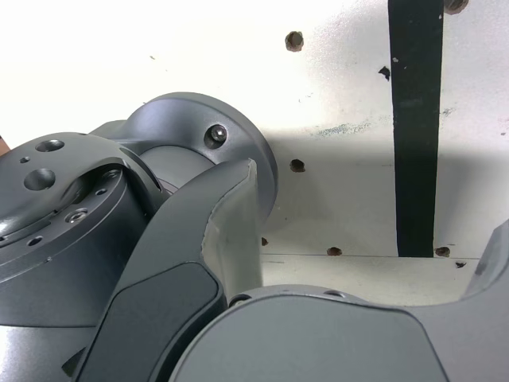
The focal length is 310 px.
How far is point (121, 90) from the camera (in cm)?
18.5
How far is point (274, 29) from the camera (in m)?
0.14
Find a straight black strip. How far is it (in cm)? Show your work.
Position in the image: (417, 128)
Endpoints: (394, 128), (438, 128)
Size in the image = 438 − 394 = 44 px
Real size ≈ 2.0 cm
Depth = focal length × real size ÷ size in the image = 310 × 2.0 ÷ 44 = 14.1 cm
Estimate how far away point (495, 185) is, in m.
0.16
